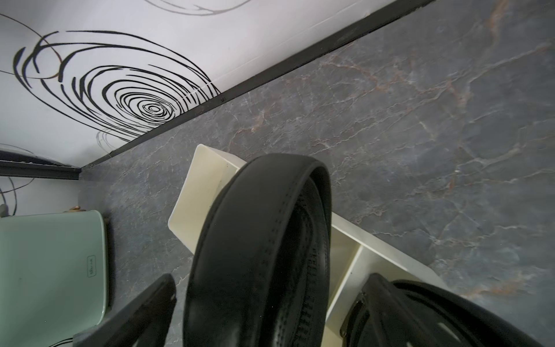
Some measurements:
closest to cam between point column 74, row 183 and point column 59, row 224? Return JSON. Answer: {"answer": "point column 59, row 224"}
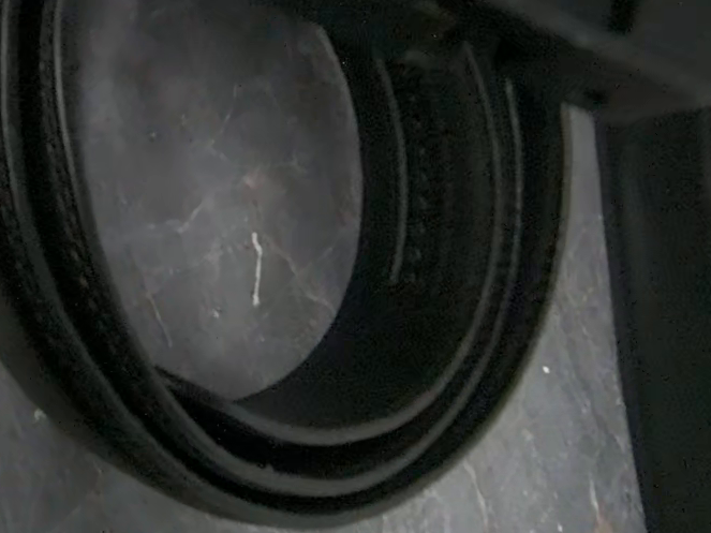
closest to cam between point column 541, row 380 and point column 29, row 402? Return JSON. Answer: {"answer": "point column 29, row 402"}
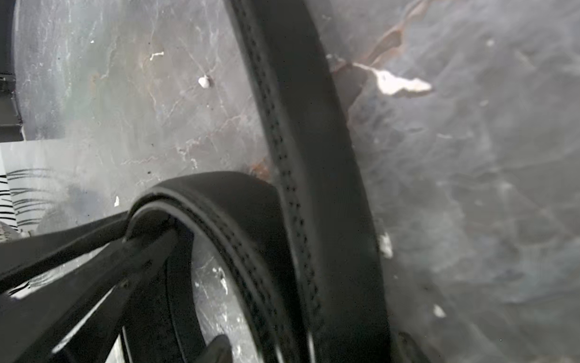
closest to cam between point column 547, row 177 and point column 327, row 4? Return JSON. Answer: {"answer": "point column 547, row 177"}
